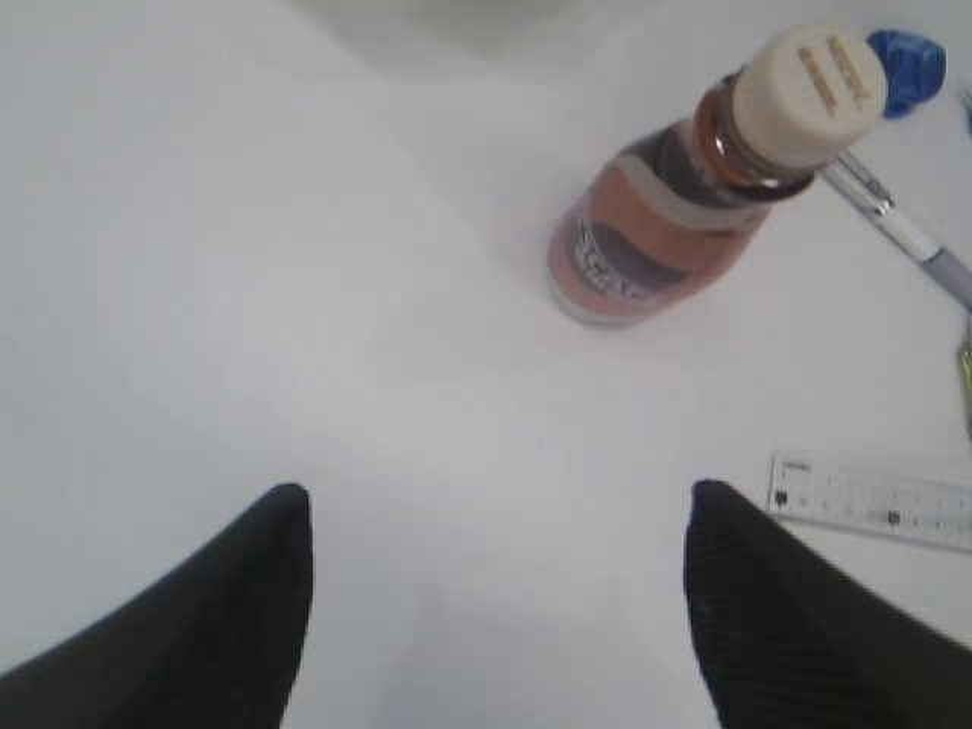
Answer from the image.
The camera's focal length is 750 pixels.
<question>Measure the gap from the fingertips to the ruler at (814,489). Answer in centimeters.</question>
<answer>25.3 cm</answer>
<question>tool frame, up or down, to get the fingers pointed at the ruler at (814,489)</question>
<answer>down</answer>
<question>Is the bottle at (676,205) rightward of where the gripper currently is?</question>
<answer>yes</answer>
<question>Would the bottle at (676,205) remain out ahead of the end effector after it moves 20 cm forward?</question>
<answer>no</answer>
